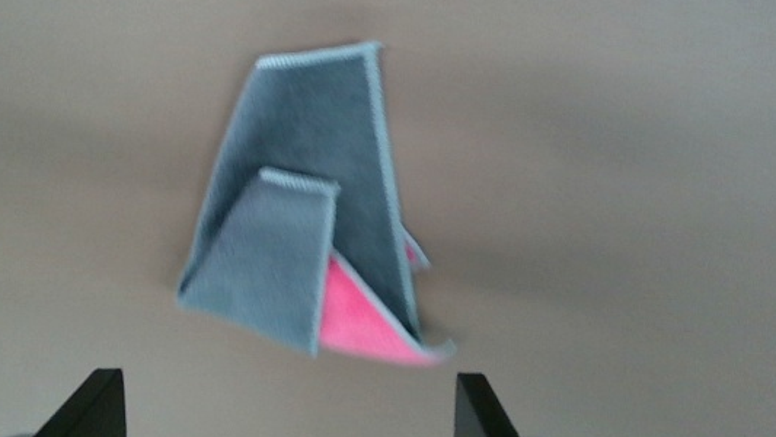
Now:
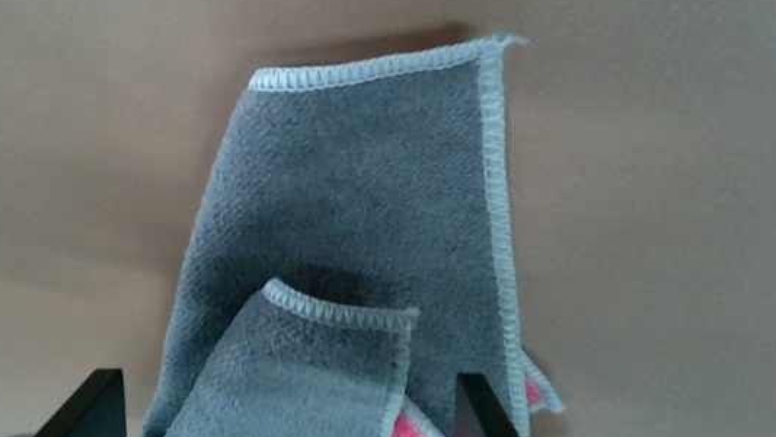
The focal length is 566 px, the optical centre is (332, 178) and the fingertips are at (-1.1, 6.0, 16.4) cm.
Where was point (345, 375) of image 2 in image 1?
[302, 221]
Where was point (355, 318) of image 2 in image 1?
[307, 186]
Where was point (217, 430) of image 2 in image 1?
[231, 259]
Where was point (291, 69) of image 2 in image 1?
[277, 56]
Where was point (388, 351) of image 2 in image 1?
[324, 207]
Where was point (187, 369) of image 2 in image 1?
[209, 236]
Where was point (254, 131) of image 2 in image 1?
[258, 89]
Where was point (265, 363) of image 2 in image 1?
[259, 215]
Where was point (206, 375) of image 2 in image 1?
[226, 225]
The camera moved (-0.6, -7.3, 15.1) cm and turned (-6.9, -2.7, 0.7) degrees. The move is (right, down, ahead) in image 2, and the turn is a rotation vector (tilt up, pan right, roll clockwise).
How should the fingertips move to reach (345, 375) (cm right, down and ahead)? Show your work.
Same point in image 1: (302, 221)
Lens distortion: small
With the camera's turn undone = (302, 221) rotated by (6.9, 2.7, -0.7) degrees = (329, 153)
Disparity in y = 153 − 375 = -222 px
Pixels from centre = 153 − 178 = -25 px
Depth = (focal length × move down − pixels from centre × move ahead) / disparity = (566 × (-7.3) − (-25) × 15.1) / (-222) = (-4131.8 − (-377.5)) / (-222) = -3754.3 / (-222) = 16.9 cm
Right of the camera = (x − centre x) × depth / focal length = (345 − 332) × 16.9 / 566 = 0.4 cm
Down from the camera = (y − centre y) × depth / focal length = (375 − 178) × 16.9 / 566 = 5.9 cm
Offset = (right, down, depth) − fingertips = (0.4, 5.9, 16.9) − (-1.1, 6.0, 16.4) = (1.5, -0.1, 0.5) cm
Is that point where the fingertips would close? maybe
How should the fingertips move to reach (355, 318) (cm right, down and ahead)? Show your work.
Same point in image 1: (307, 186)
Lens distortion: small
With the camera's turn undone = (307, 186) rotated by (6.9, 2.7, -0.7) degrees = (333, 118)
Disparity in y = 118 − 318 = -200 px
Pixels from centre = 118 − 178 = -60 px
Depth = (focal length × move down − pixels from centre × move ahead) / disparity = (566 × (-7.3) − (-60) × 15.1) / (-200) = (-4131.8 − (-906)) / (-200) = -3225.8 / (-200) = 16.1 cm
Right of the camera = (x − centre x) × depth / focal length = (355 − 332) × 16.1 / 566 = 0.7 cm
Down from the camera = (y − centre y) × depth / focal length = (318 − 178) × 16.1 / 566 = 4.0 cm
Offset = (right, down, depth) − fingertips = (0.7, 4.0, 16.1) − (-1.1, 6.0, 16.4) = (1.8, -2.0, -0.3) cm
Is that point where the fingertips would close? no
